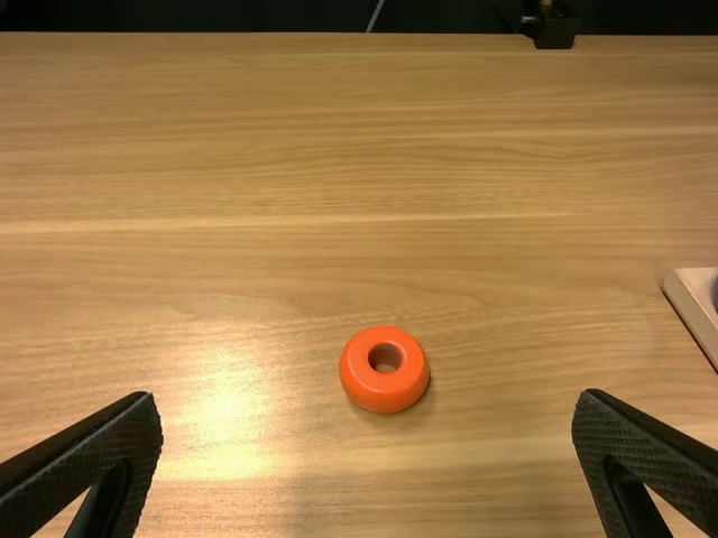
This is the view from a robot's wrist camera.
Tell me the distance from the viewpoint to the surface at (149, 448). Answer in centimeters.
Approximately 7.7 cm
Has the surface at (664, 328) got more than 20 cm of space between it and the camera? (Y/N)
Y
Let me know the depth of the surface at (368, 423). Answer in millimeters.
Approximately 206 mm
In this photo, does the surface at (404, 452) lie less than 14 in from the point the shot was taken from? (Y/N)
Y
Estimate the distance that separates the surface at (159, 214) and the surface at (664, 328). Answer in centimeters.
Approximately 32.6 cm
